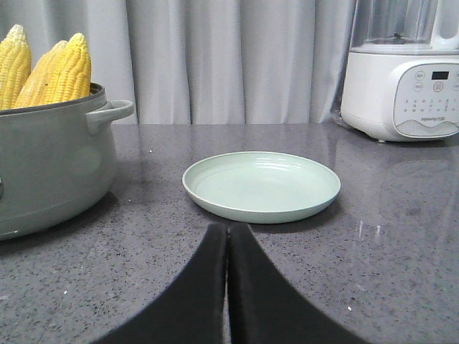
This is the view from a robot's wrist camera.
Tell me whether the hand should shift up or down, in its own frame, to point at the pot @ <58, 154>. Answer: down
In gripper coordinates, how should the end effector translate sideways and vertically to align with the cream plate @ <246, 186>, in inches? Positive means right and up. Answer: [+1.0, -5.2]
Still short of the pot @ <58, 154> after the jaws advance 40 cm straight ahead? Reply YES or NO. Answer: NO
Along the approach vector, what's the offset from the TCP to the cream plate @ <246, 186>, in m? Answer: 0.336
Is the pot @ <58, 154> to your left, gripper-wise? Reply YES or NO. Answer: YES
